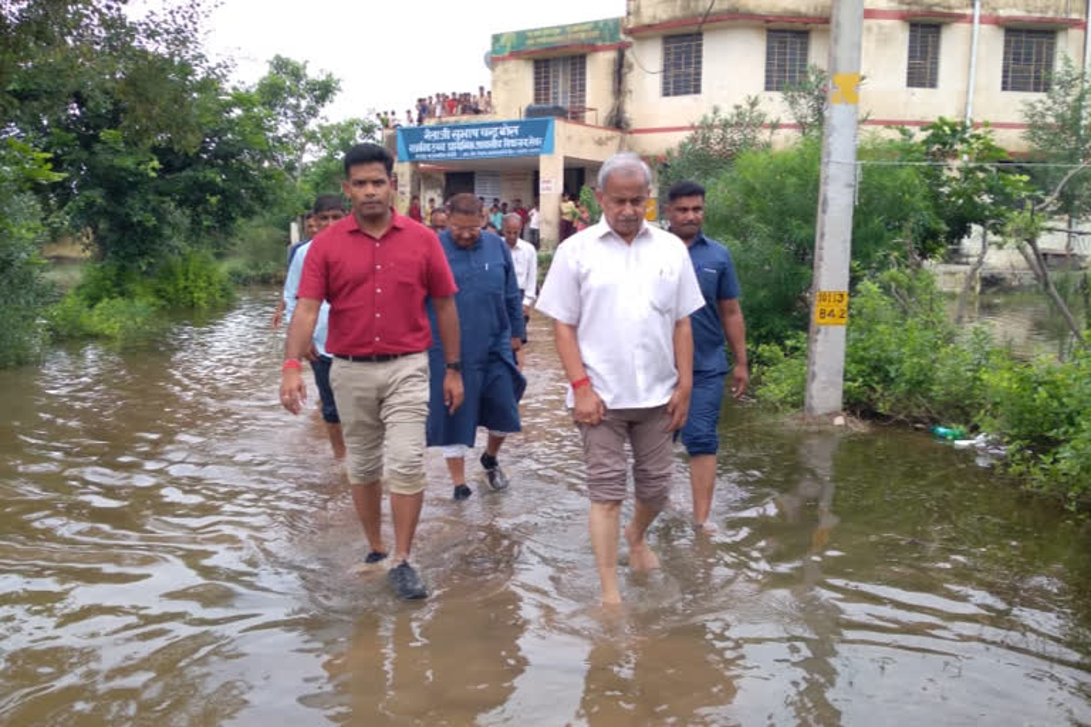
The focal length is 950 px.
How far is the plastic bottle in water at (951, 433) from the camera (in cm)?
739.5
